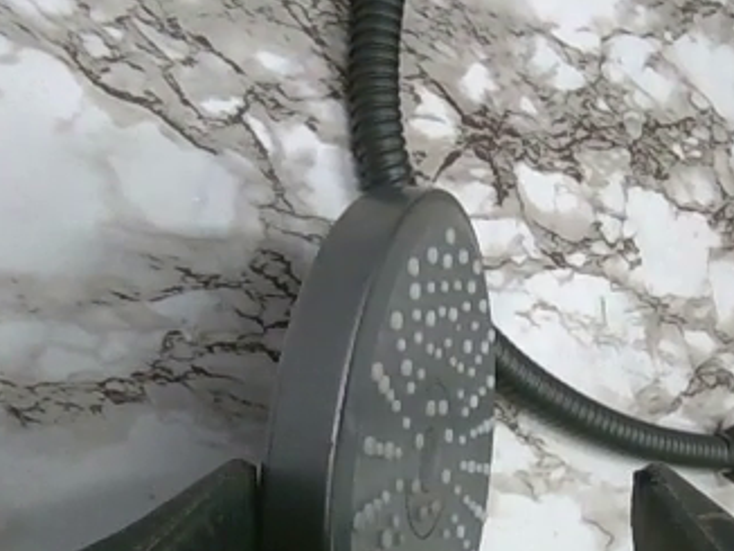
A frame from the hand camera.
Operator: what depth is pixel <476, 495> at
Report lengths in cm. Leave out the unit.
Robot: 20.1
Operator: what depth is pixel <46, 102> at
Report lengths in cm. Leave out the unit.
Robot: 20.3
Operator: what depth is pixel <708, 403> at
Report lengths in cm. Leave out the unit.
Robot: 33.8
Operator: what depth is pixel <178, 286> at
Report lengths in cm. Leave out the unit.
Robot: 21.3
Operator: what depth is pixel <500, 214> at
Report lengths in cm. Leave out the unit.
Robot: 28.2
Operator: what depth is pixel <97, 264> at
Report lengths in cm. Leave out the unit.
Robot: 20.3
